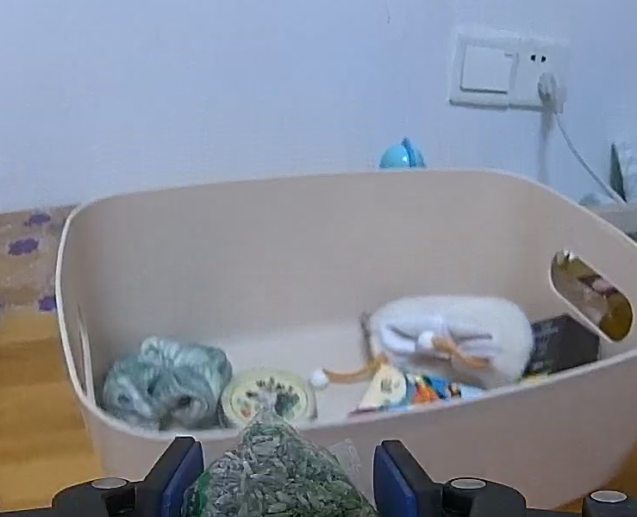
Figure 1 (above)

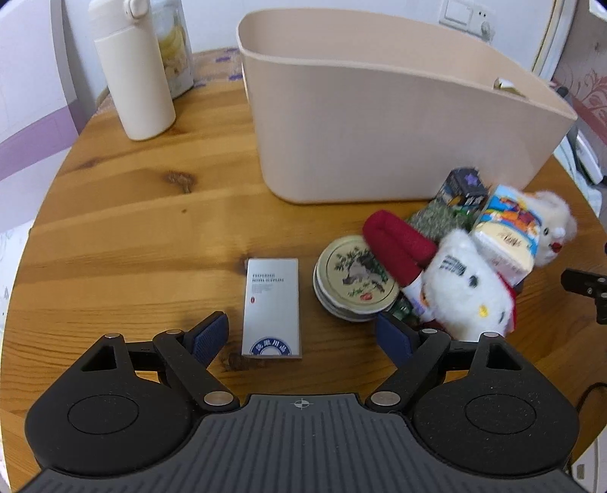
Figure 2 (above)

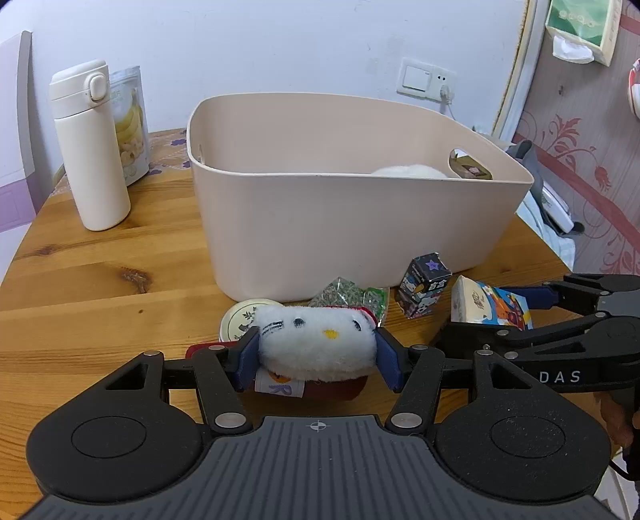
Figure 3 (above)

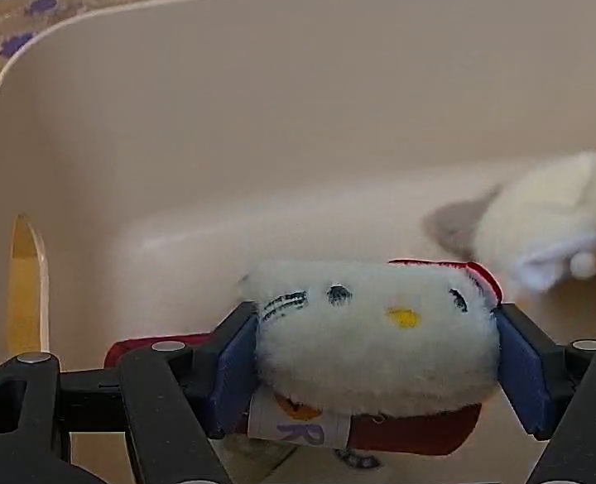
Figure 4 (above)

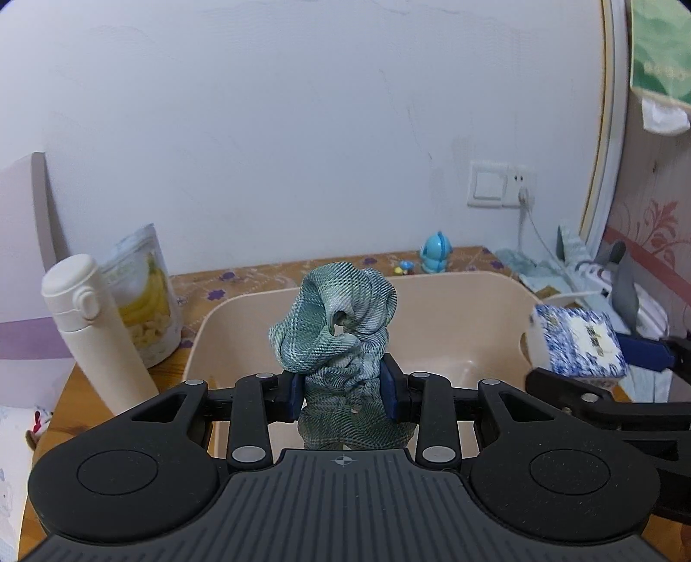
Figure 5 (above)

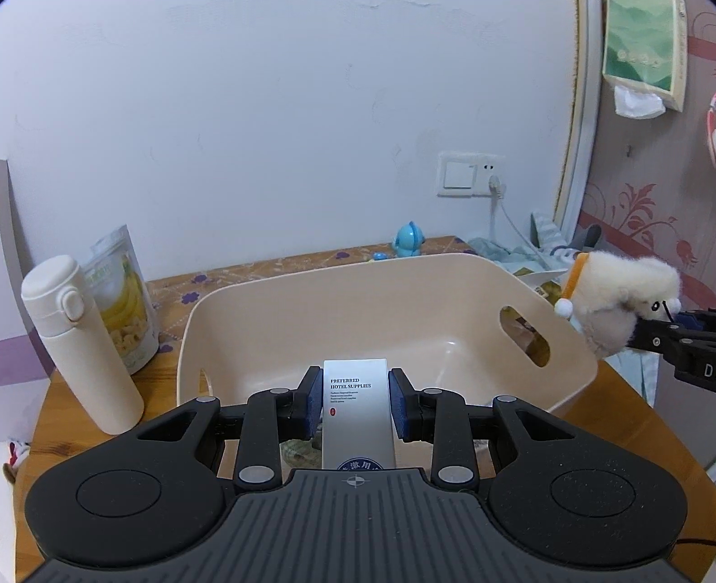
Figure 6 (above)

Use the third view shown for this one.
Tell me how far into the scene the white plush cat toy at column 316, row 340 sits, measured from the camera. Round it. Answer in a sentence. The white plush cat toy at column 316, row 340 appears at a camera distance of 5 inches.
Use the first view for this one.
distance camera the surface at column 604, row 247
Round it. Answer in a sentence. From the lens, the surface at column 604, row 247 is about 14 inches away.
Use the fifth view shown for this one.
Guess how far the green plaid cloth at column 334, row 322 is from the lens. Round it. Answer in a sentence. Relative to the camera, the green plaid cloth at column 334, row 322 sits at a depth of 5 inches.
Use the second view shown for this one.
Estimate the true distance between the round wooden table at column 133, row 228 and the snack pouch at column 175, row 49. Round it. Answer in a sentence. A string stretched from the round wooden table at column 133, row 228 to the snack pouch at column 175, row 49 would measure 10 inches.
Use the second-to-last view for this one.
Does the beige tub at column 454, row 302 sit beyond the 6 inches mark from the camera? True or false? true
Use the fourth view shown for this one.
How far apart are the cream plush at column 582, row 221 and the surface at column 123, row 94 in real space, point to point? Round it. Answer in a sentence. As the crow flies, the cream plush at column 582, row 221 to the surface at column 123, row 94 is 7 inches.
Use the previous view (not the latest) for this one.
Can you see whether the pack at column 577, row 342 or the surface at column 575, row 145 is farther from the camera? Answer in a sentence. Looking at the pack at column 577, row 342 and the surface at column 575, row 145, the one further back is the surface at column 575, row 145.
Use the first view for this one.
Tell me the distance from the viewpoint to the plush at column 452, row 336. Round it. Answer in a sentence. The plush at column 452, row 336 sits 14 inches from the camera.
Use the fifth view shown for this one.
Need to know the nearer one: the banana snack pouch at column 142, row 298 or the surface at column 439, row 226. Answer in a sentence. In the comparison between the banana snack pouch at column 142, row 298 and the surface at column 439, row 226, the closer to the camera is the banana snack pouch at column 142, row 298.
